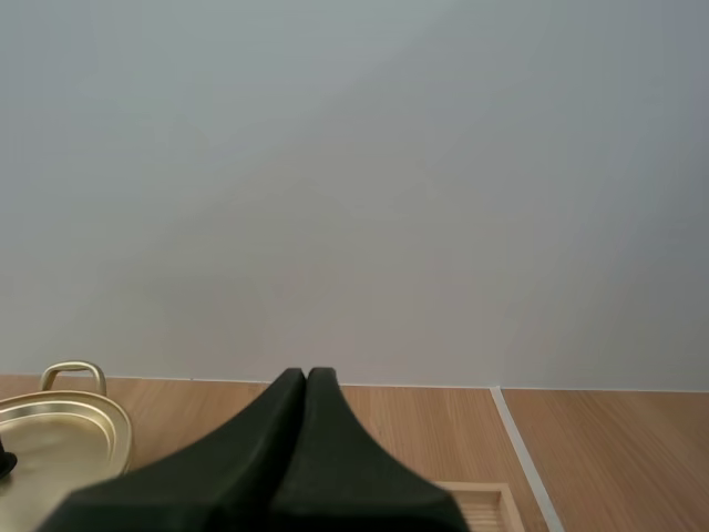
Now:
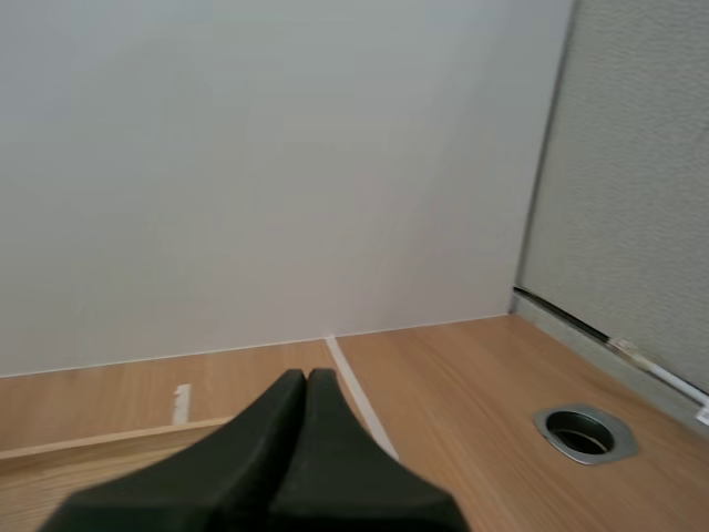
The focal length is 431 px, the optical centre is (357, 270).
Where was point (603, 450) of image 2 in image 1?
out of view
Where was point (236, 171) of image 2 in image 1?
[337, 210]
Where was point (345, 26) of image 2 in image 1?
[466, 60]
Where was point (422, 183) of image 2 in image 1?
[536, 227]
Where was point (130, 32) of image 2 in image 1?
[240, 73]
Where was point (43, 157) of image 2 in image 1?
[155, 194]
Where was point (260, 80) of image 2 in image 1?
[369, 119]
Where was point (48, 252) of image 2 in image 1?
[155, 280]
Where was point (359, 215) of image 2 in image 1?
[463, 258]
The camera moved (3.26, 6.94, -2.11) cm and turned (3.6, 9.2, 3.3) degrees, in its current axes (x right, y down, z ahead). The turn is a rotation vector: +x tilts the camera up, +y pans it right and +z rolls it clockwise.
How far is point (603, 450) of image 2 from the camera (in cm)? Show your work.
Match in image 1: out of view, so can't triangulate
Depth ≈ 36.5 cm
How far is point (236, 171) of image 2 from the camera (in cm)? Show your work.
Match in image 1: (337, 210)
Lens distortion: small
Corrected for the turn = (337, 210) rotated by (-3.6, -9.2, -3.3) degrees = (264, 240)
Shift in y = 240 - 171 = 69 px
Pixels from centre = 240 - 270 = -30 px
Depth = (focal length · move down - pixels from centre · move ahead) / shift = (431 · 6.94 - (-30) · (-2.11)) / 69 = (2991.14 - 63.3) / 69 = 2927.84 / 69 = 42.4 cm
